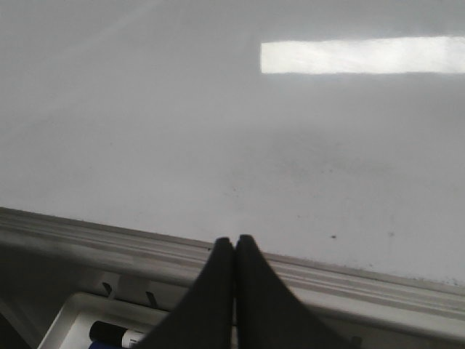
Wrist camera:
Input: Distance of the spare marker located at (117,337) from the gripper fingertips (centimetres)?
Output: 22.3
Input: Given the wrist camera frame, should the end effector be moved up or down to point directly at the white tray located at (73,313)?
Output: down
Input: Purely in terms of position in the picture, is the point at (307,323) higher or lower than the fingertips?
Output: lower
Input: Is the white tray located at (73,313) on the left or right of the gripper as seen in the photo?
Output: left
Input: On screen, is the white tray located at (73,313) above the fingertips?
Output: no
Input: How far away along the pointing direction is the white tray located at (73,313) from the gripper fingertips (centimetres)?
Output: 14.6
